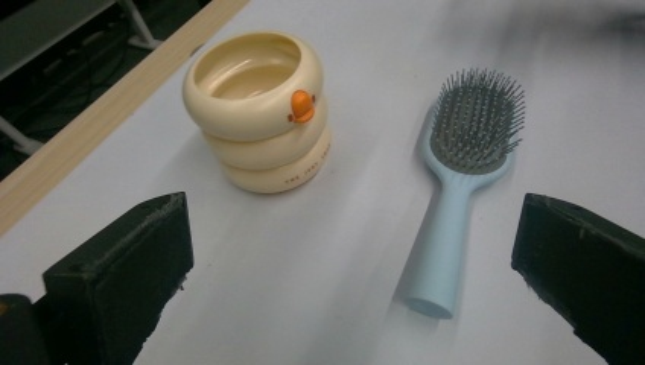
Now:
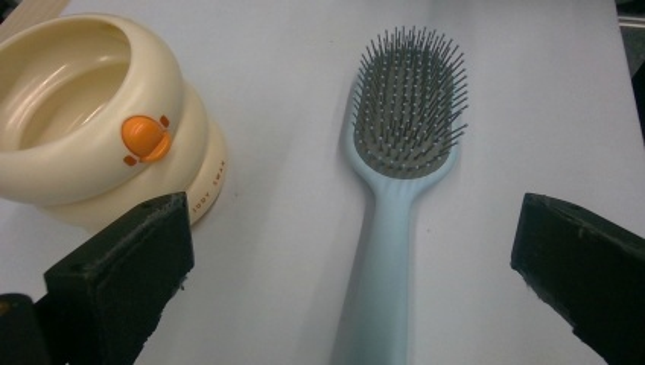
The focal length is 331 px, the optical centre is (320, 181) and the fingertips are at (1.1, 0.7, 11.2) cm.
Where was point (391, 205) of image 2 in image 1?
[453, 193]
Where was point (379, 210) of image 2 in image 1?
[444, 193]
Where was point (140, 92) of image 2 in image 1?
[302, 78]
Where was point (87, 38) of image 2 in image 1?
[265, 46]
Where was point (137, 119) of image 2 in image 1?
[301, 92]
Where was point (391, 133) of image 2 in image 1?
[461, 136]
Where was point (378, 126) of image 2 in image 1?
[451, 131]
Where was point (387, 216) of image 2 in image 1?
[450, 198]
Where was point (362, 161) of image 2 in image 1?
[435, 158]
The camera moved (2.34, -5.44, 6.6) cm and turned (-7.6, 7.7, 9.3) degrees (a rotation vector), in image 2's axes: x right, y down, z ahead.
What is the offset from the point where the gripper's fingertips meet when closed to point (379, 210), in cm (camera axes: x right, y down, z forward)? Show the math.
Same point in image 1: (444, 193)
Lens distortion: small
Corrected for the turn = (444, 193) rotated by (7.6, -7.7, -9.3) degrees = (393, 133)
Parallax in y = 133 - 210 = -77 px
Pixels from centre = 133 - 181 = -48 px
Depth = (focal length * move down - pixels from centre * move ahead) / parallax = (331 * (-5.44) - (-48) * 6.6) / (-77) = (-1800.64 - (-316.8)) / (-77) = -1483.84 / (-77) = 19.3 cm
Right of the camera = (x - centre x) * depth / focal length = (379 - 320) * 19.3 / 331 = 3.4 cm
Down from the camera = (y - centre y) * depth / focal length = (210 - 181) * 19.3 / 331 = 1.7 cm
Offset = (right, down, depth) - fingertips = (3.4, 1.7, 19.3) - (1.1, 0.7, 11.2) = (2.3, 1.0, 8.1) cm
Would the fingertips close on that exact spot? no
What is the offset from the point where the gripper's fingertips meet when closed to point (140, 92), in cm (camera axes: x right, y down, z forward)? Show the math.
Same point in image 1: (302, 78)
Lens distortion: small
Corrected for the turn = (302, 78) rotated by (7.6, -7.7, -9.3) degrees = (233, 33)
Parallax in x = 233 - 140 = 93 px
Pixels from centre = 233 - 320 = -87 px
Depth = (focal length * move right - pixels from centre * move ahead) / parallax = (331 * 2.34 - (-87) * 6.6) / 93 = (774.54 - (-574.2)) / 93 = 1348.74 / 93 = 14.5 cm
Right of the camera ~ -8.0 cm
Down from the camera ~ -4.0 cm
Offset = (right, down, depth) - fingertips = (-8.0, -4.0, 14.5) - (1.1, 0.7, 11.2) = (-9.1, -4.7, 3.3) cm
Would the fingertips close on that exact spot? no
